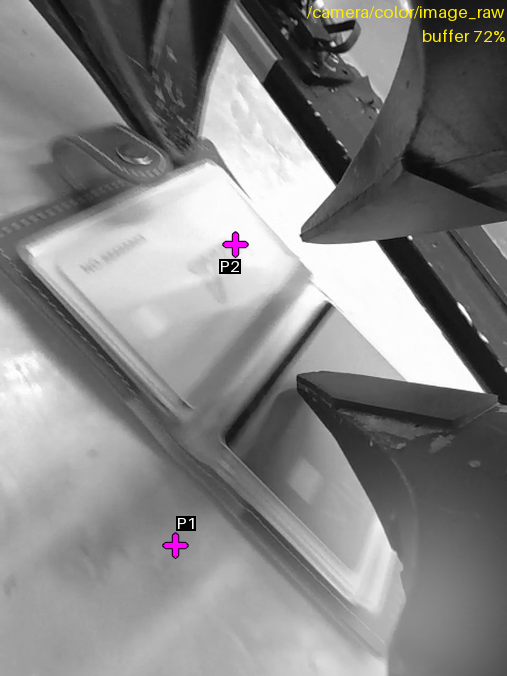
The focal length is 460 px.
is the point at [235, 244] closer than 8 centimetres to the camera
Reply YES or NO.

NO

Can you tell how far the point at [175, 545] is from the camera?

11.5 centimetres

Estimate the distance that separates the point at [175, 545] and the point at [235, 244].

9.9 centimetres

